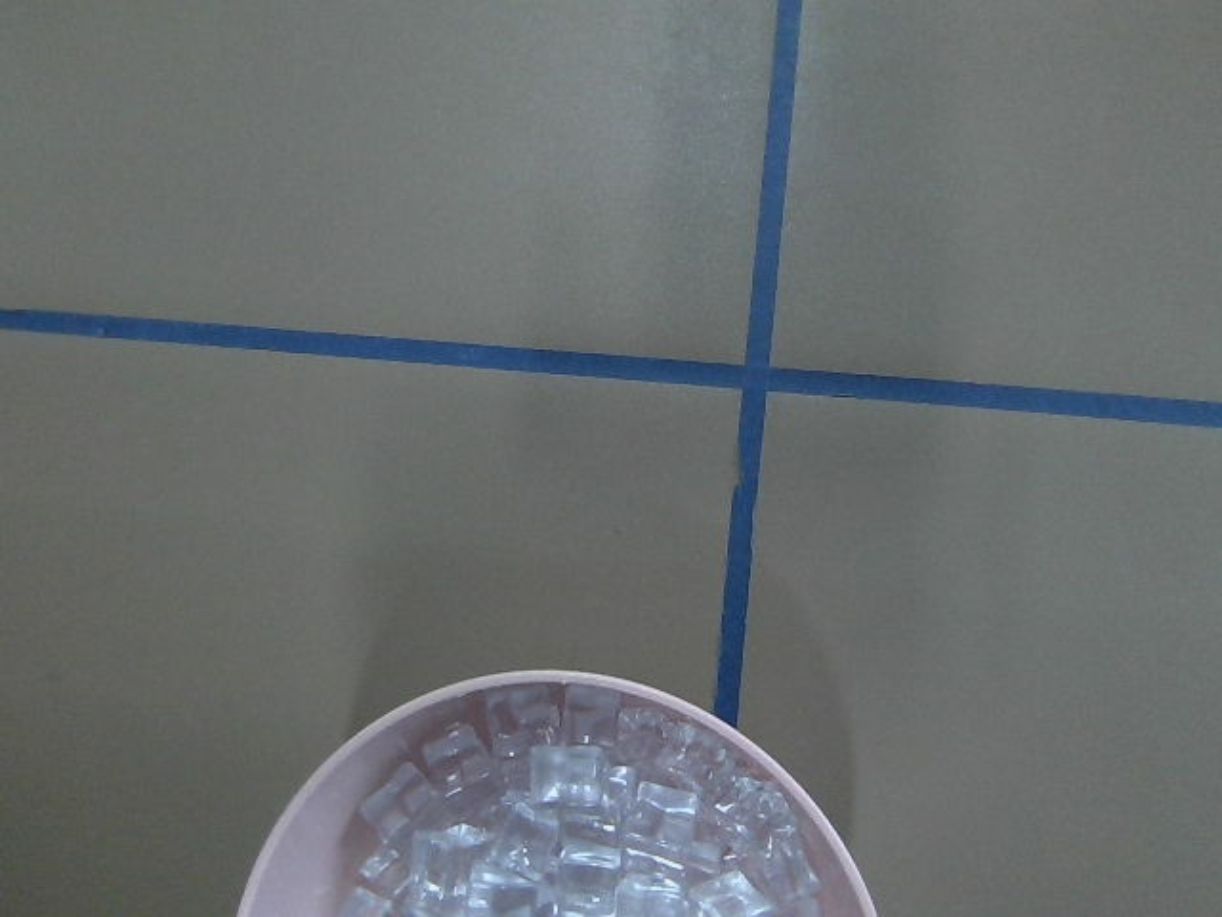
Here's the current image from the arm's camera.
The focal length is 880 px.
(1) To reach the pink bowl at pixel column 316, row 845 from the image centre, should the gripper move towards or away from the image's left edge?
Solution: towards
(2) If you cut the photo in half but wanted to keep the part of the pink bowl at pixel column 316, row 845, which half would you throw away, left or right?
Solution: right
